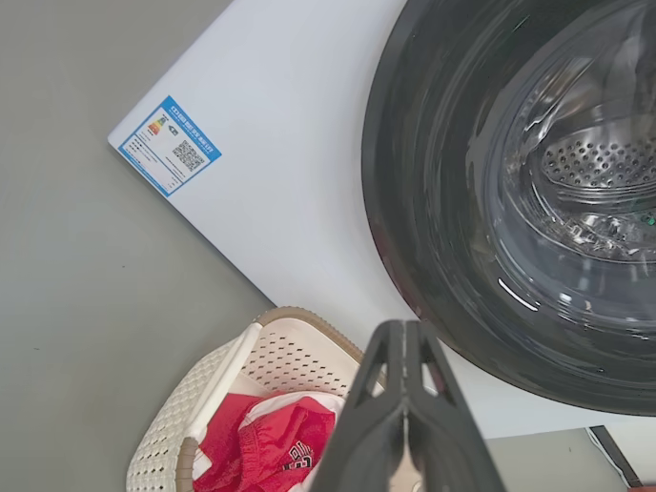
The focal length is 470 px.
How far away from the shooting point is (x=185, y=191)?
558 millimetres

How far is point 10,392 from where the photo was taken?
43.8 centimetres

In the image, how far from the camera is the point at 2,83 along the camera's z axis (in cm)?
52.3

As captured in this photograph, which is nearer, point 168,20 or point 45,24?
point 45,24

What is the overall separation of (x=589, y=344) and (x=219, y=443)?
0.402m

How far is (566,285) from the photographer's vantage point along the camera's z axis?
0.457m

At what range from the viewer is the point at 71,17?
60.1cm

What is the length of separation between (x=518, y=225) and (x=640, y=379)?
21.6cm

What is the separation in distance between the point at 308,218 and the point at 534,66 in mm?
269

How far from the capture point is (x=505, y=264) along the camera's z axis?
1.476ft

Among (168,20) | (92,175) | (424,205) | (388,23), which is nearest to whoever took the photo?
(388,23)

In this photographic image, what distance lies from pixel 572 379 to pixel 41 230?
56.8 cm

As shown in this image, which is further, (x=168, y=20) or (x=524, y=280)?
(x=168, y=20)

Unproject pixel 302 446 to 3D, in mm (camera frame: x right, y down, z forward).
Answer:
(-29, 230, 534)

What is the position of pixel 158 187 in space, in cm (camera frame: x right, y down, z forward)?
(-18.9, -6.6, 57.1)

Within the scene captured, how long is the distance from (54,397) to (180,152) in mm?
262

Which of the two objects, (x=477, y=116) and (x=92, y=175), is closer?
(x=477, y=116)

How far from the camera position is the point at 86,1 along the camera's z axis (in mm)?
623

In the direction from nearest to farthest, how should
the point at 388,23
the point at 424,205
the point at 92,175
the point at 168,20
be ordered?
the point at 388,23 → the point at 424,205 → the point at 92,175 → the point at 168,20

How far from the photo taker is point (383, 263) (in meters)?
0.471

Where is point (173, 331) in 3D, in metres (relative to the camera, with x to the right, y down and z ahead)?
(-0.171, 0.096, 0.552)

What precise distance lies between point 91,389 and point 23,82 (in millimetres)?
326

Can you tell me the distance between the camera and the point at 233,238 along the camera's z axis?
0.578m
